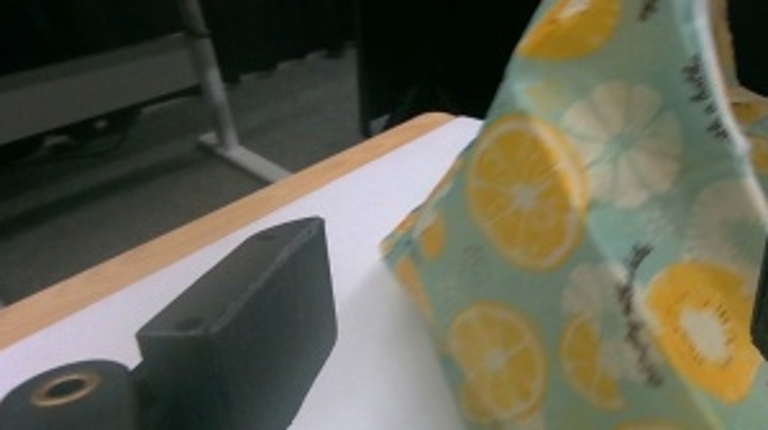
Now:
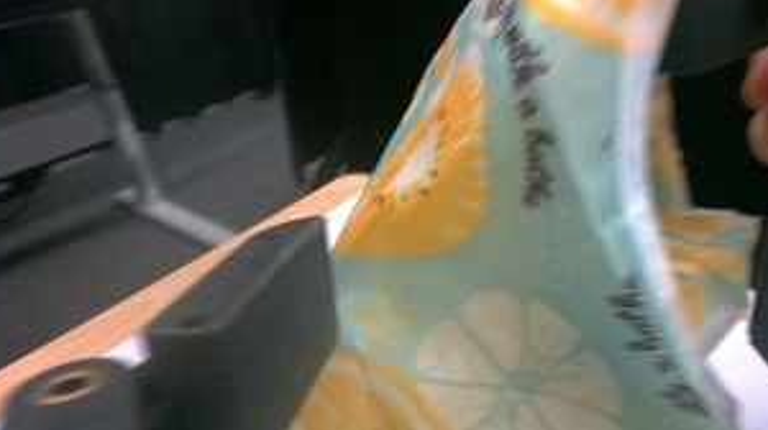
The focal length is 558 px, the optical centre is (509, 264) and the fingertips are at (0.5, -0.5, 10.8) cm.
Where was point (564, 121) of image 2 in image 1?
out of view
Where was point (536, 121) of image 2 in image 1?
out of view
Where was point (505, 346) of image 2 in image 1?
[615, 117]
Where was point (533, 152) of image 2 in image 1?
out of view
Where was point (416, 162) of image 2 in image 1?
[576, 1]
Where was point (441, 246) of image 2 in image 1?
[586, 50]
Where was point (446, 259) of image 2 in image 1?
[588, 60]
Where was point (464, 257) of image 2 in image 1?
[599, 58]
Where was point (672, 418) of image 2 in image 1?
[711, 146]
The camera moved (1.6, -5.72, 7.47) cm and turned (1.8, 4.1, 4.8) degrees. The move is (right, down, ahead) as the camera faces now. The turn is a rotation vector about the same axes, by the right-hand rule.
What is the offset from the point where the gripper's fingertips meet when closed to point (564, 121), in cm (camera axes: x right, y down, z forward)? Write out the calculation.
Same point in image 1: out of view, so can't triangulate
Depth by eye ≈ 8.8 cm
Right of the camera = (x − centre x) × depth / focal length = (564 − 509) × 8.8 / 558 = 0.9 cm
Down from the camera = (y − centre y) × depth / focal length = (121 − 264) × 8.8 / 558 = -2.3 cm
Offset = (right, down, depth) − fingertips = (0.9, -2.3, 8.8) − (0.5, -0.5, 10.8) = (0.4, -1.8, -2.0) cm
If I closed now, would that point be between the fingertips? no
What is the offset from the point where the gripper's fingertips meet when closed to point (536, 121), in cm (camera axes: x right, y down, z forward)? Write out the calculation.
Same point in image 1: out of view, so can't triangulate
Depth by eye ≈ 9.0 cm
Right of the camera = (x − centre x) × depth / focal length = (536 − 509) × 9.0 / 558 = 0.4 cm
Down from the camera = (y − centre y) × depth / focal length = (121 − 264) × 9.0 / 558 = -2.3 cm
Offset = (right, down, depth) − fingertips = (0.4, -2.3, 9.0) − (0.5, -0.5, 10.8) = (-0.1, -1.8, -1.8) cm
If I closed now, would that point be between the fingertips? no
